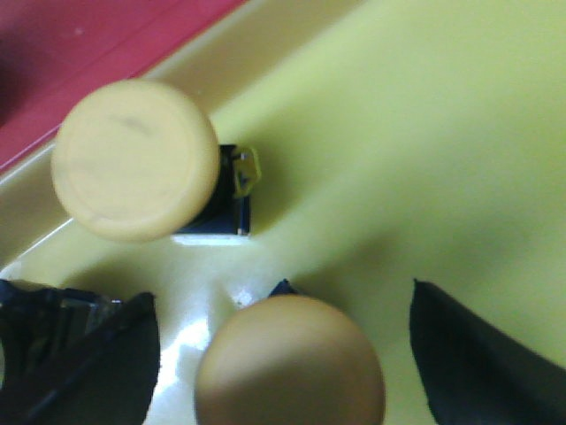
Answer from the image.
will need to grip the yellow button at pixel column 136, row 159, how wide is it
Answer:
approximately 0.038 m
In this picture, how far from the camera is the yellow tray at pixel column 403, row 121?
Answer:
approximately 0.173 m
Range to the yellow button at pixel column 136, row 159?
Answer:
approximately 0.097 m
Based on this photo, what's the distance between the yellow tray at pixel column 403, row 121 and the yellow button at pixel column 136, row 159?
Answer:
approximately 0.113 m
